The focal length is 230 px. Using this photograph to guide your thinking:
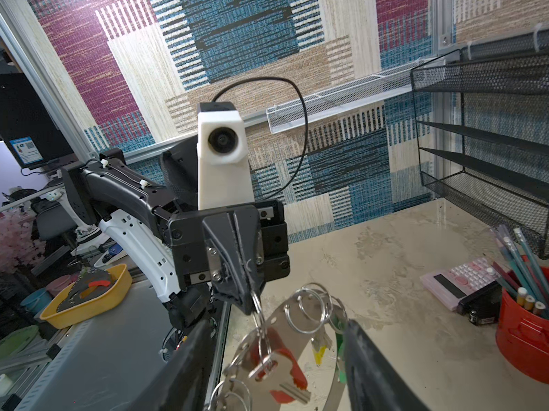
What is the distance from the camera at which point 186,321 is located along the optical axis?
47.9 cm

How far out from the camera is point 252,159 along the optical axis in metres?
0.719

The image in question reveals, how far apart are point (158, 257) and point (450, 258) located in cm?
63.8

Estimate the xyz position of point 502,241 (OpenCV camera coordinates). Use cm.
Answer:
(33.6, 4.9, 33.5)

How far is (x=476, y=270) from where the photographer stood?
0.463m

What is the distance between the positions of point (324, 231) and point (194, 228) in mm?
692

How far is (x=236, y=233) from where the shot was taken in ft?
0.570

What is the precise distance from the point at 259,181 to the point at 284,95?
9.90 inches

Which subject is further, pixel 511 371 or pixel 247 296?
pixel 511 371

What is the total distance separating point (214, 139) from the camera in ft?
0.584

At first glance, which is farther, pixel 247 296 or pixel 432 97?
pixel 432 97

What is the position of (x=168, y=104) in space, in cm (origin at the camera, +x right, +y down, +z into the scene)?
(-29.6, -26.5, 65.2)

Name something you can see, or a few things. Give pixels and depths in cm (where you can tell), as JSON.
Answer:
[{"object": "red-tagged key", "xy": [291, 363]}, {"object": "band", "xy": [288, 321]}, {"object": "yellow-tagged key", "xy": [320, 351]}, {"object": "pink calculator", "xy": [459, 281], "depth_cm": 45.1}, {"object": "green-tagged key", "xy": [341, 374]}]

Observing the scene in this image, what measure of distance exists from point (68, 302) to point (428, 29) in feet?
4.365

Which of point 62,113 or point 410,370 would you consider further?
point 62,113

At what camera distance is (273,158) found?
72.1cm

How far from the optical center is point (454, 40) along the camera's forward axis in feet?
1.888

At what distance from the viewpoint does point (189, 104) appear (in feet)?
2.142
